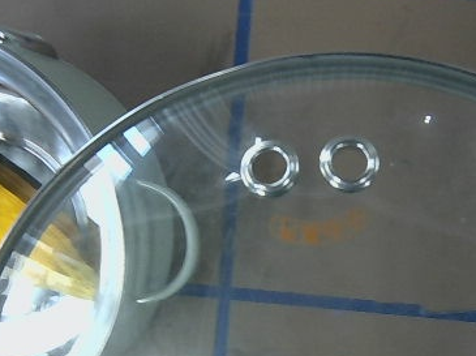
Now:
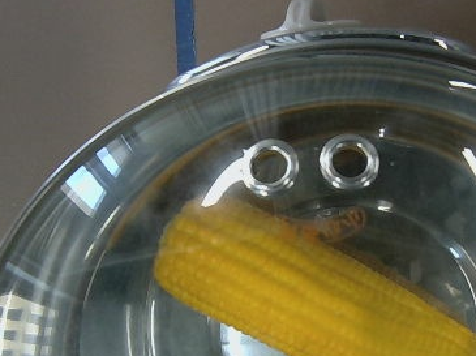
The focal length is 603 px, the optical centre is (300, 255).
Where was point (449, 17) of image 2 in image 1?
[99, 22]
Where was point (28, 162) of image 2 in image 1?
out of view
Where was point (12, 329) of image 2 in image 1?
out of view
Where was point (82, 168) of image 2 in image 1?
out of view
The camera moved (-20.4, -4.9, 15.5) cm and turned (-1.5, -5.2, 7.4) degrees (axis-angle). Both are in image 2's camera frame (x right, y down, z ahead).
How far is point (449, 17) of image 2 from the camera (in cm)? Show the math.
Same point in image 1: (99, 22)
Lens distortion: small
Corrected for the turn = (99, 22) rotated by (1.5, 5.2, -7.4) degrees = (128, 34)
Shift in x = 128 − 449 = -321 px
Pixels from centre = 128 − 300 = -172 px
Depth = (focal length × move right − pixels from centre × move ahead) / shift = (603 × (-20.4) − (-172) × 15.5) / (-321) = (-12301.2 − (-2666)) / (-321) = -9635.2 / (-321) = 30.0 cm
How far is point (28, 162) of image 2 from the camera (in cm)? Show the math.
Same point in image 1: out of view, so can't triangulate
Depth by eye ≈ 33.0 cm
